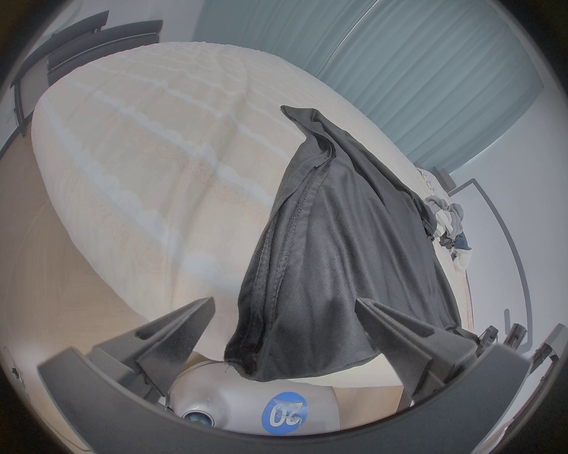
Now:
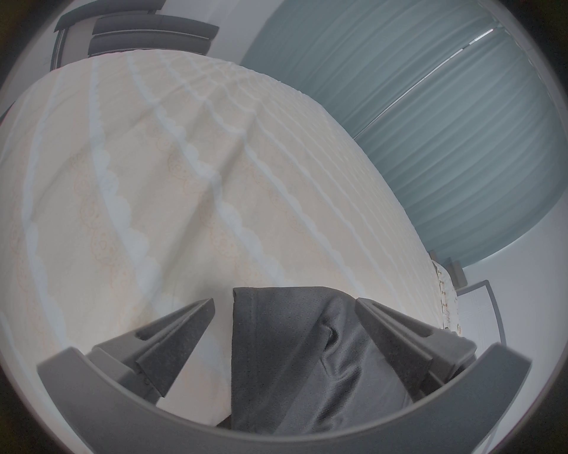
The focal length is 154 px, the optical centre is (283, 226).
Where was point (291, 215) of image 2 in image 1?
[282, 92]
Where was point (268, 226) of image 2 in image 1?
[274, 92]
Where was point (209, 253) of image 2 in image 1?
[257, 92]
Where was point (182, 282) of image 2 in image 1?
[252, 95]
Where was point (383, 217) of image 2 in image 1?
[347, 113]
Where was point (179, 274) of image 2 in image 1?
[250, 94]
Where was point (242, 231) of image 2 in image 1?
[265, 91]
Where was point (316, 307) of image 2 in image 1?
[305, 112]
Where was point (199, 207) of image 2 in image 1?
[247, 84]
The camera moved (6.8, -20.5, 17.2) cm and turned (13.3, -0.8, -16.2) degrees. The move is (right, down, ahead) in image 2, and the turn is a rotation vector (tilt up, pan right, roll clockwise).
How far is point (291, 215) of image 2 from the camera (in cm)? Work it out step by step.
Same point in image 1: (282, 92)
Lens distortion: too large to triangulate
Estimated depth: about 16.2 cm
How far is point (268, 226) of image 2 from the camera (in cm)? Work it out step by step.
Same point in image 1: (274, 92)
Lens distortion: too large to triangulate
Estimated depth: about 13.8 cm
